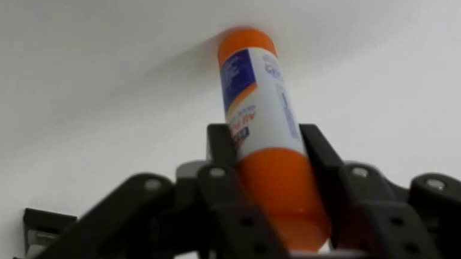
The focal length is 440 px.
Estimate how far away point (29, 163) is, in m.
0.28
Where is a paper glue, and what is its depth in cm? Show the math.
Location: (263, 112)
Edge pixels: (237, 152), (300, 132)
Span in pixels = sqrt((300 - 237)**2 + (152 - 132)**2) = 66 px
Actual span ~ 2.4 cm
Depth = focal length * actual span / span in pixels = 440 * 2.4 / 66 = 16.0 cm
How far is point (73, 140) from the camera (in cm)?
26.1
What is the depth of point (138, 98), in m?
0.24
